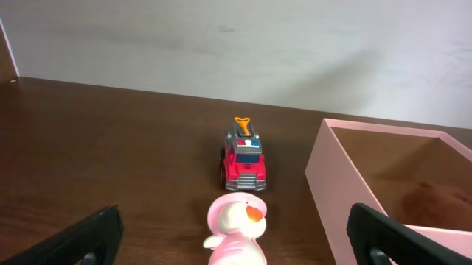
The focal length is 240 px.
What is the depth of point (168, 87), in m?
0.62
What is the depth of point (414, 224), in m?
0.32
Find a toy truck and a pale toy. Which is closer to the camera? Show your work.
Toy truck: at (241, 157), depth ≈ 31.3 cm
Pale toy: at (238, 209), depth ≈ 25.1 cm
Depths: 25.1 < 31.3
Closer: pale toy
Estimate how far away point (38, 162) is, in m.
0.35
